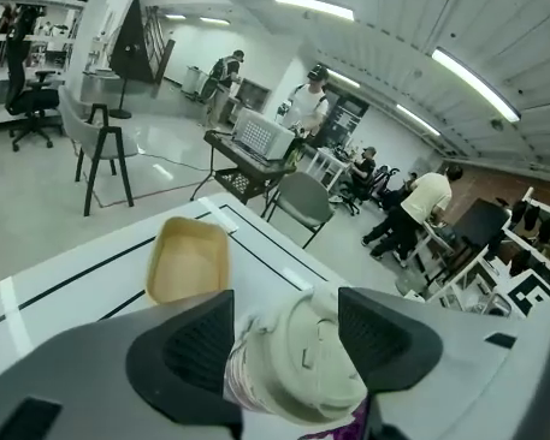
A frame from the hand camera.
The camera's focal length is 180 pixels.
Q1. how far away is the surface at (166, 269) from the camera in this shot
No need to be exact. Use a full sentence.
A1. Relative to the camera, the surface at (166, 269) sits at a depth of 27 cm.

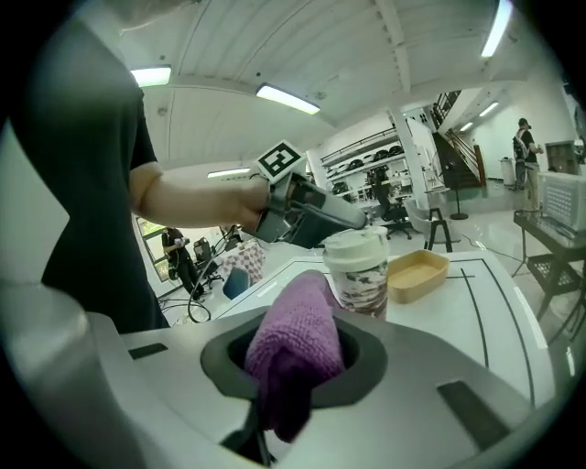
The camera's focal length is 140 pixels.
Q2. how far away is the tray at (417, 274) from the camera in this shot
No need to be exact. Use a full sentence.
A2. Relative to the camera, the tray at (417, 274) sits at a depth of 29 cm.

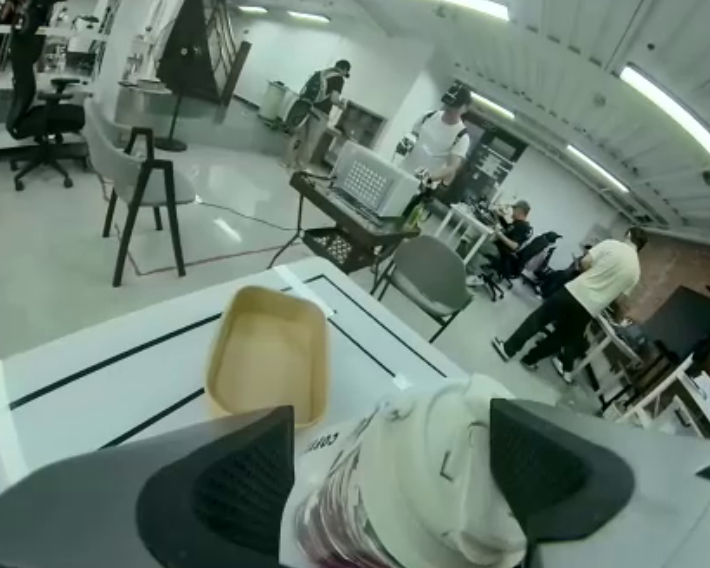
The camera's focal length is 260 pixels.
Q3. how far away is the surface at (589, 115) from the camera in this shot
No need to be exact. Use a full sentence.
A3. Relative to the camera, the surface at (589, 115) sits at a depth of 249 cm.

